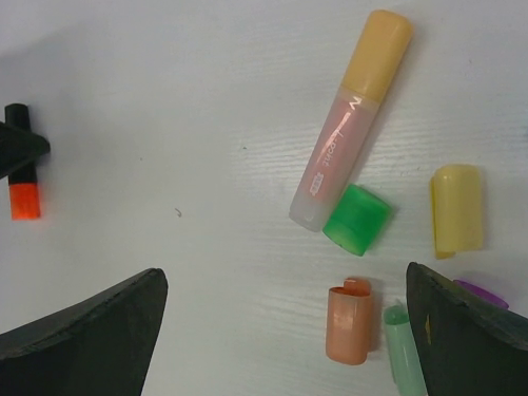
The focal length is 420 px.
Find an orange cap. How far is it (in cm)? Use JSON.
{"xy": [350, 302], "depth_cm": 21.9}
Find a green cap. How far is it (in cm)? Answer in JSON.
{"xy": [362, 213], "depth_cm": 21.6}
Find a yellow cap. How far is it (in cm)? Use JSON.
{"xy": [387, 33], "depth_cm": 19.5}
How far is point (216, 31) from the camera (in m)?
0.266
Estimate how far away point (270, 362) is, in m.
0.268
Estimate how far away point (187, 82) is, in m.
0.282
